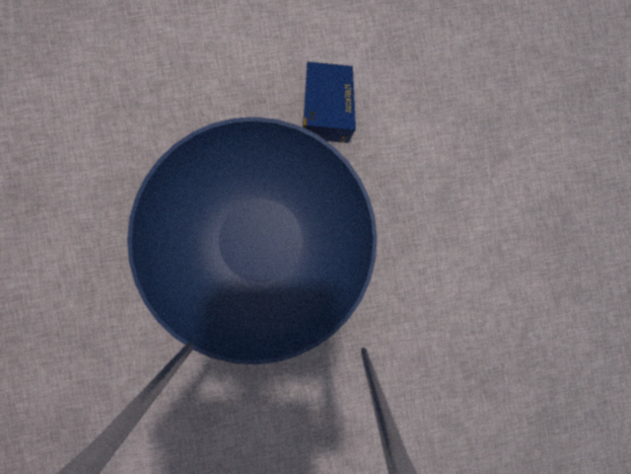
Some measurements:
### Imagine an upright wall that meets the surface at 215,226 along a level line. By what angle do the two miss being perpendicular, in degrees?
7 deg

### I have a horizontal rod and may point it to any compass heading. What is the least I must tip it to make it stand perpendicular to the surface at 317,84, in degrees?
61 deg

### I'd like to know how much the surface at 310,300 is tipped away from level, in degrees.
41 deg

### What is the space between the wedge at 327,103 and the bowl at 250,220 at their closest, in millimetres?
11 millimetres

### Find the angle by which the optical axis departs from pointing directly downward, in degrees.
4 deg

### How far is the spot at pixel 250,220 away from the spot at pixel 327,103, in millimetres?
115 millimetres

